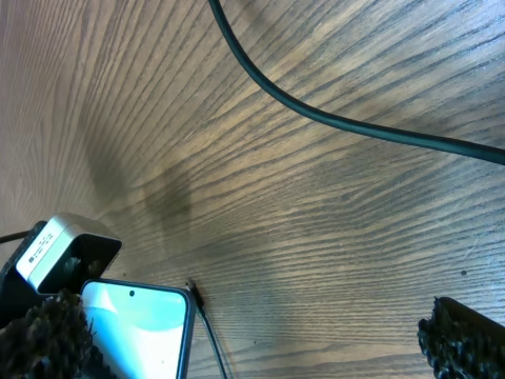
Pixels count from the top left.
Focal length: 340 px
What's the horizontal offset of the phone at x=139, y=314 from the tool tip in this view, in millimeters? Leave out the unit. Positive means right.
-71
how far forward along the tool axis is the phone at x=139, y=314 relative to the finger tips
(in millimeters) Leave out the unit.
70
